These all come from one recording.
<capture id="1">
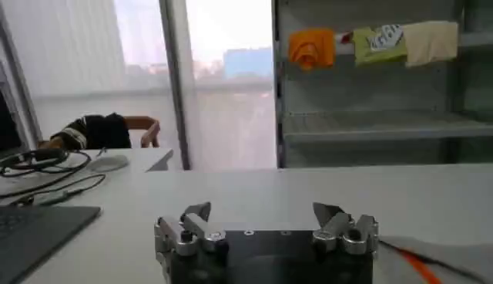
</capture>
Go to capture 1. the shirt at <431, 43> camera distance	98 cm
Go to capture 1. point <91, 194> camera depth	55 cm
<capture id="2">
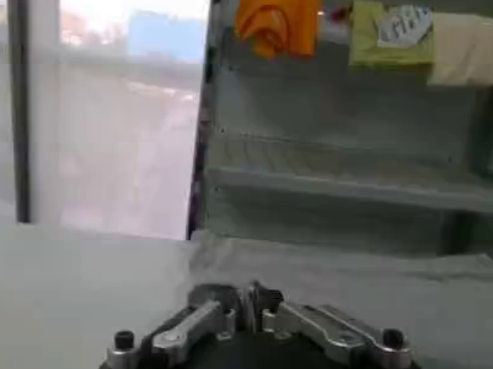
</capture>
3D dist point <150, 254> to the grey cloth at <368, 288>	23 cm
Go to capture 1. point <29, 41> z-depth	184 cm
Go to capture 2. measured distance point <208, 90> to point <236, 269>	51 cm
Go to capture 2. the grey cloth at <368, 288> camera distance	42 cm
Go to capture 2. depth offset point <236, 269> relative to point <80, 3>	-101 cm
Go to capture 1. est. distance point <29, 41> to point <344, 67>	220 cm
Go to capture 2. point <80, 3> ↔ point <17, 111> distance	47 cm
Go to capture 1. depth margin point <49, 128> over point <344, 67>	62 cm
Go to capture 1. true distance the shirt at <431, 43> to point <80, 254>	127 cm
